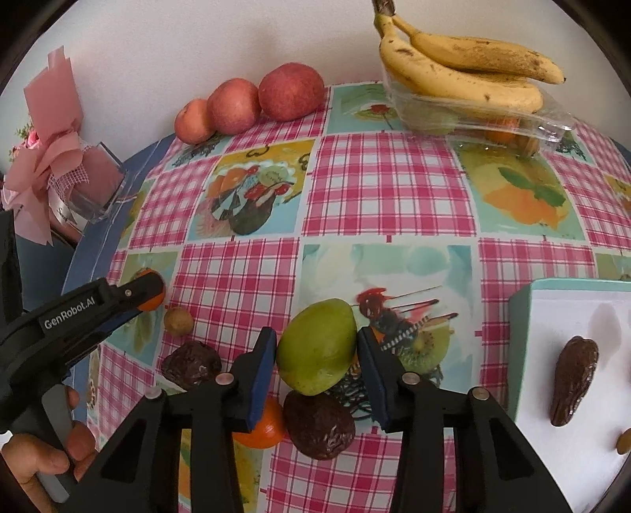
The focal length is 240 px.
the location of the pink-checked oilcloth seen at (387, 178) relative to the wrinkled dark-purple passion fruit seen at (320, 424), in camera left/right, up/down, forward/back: 5.3 cm right, 14.7 cm up and 7.0 cm forward
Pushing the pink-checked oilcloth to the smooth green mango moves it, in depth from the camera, closer
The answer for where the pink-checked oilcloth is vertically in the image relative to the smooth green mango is up.
